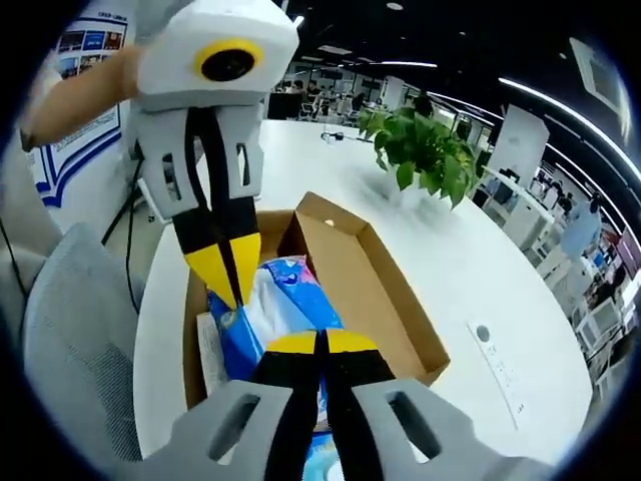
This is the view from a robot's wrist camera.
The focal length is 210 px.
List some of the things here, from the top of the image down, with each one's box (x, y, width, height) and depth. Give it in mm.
green potted plant: [360, 107, 118, 101]; 464 mm
cardboard box: [184, 192, 266, 216]; 308 mm

